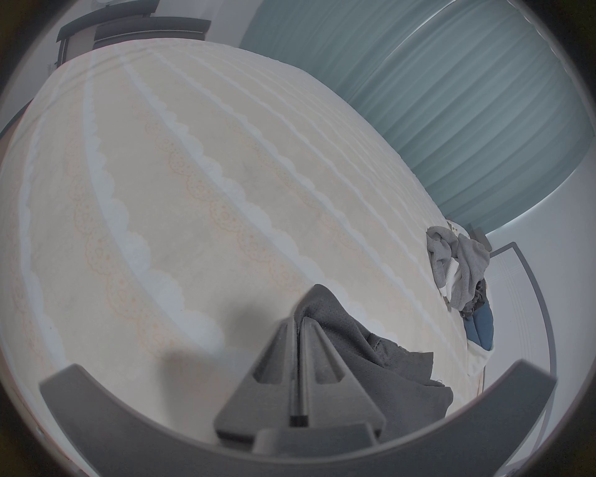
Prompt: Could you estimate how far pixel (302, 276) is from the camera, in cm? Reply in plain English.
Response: That's 11.4 centimetres.

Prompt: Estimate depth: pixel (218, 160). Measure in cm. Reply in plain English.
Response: Depth: 12.0 centimetres.

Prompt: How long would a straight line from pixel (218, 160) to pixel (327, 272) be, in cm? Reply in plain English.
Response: The distance is about 13.0 centimetres.

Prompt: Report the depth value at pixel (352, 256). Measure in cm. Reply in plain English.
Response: I'd estimate 15.2 centimetres.

